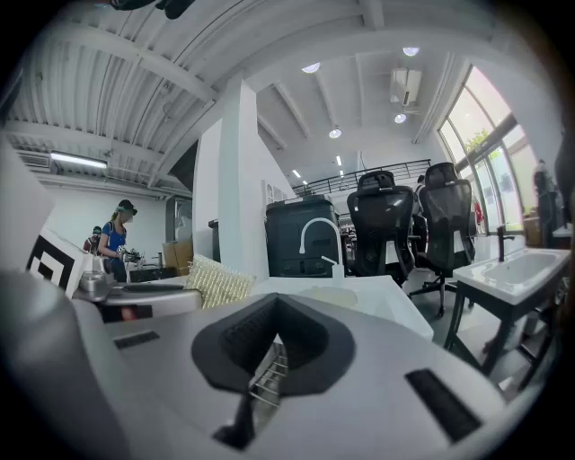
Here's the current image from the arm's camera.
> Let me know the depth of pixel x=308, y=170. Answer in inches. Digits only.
222.6
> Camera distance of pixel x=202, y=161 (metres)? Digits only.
1.480
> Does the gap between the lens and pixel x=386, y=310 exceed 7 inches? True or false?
True
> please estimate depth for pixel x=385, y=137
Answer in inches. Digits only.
159.7
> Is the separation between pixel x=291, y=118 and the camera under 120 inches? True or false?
False
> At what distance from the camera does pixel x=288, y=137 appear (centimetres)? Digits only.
517.2
